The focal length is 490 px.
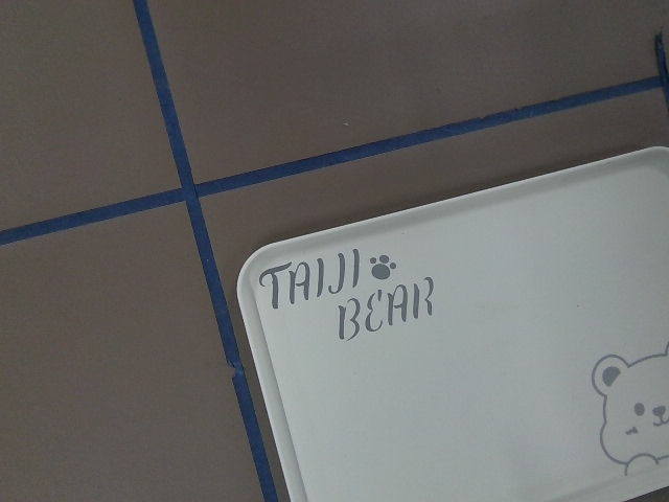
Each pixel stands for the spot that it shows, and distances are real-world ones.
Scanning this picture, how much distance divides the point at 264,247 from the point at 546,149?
9.37 inches

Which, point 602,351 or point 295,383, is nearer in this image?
point 295,383

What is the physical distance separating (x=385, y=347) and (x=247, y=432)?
121 mm

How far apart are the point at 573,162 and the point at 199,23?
0.31 meters

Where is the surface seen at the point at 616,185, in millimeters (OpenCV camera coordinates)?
(229, -56, 395)

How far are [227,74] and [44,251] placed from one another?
0.19 m

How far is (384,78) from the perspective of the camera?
37.9 cm

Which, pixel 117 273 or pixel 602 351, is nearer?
pixel 117 273

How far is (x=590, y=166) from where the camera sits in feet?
1.26

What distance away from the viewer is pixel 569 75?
1.296ft

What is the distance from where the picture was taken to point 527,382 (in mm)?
384

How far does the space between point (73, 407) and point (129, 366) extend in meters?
0.05

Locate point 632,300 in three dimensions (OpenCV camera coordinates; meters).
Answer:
(0.243, 0.038, 0.395)

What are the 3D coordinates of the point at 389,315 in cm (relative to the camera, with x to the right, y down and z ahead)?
(4.2, 4.7, 37.4)

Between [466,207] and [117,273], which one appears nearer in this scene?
[117,273]

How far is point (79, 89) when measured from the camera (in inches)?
13.94

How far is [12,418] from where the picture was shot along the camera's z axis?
1.137 feet

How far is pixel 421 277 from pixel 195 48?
0.24m

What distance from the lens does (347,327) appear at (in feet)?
1.22

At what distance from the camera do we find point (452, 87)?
0.38 m

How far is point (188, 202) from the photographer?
0.36 metres
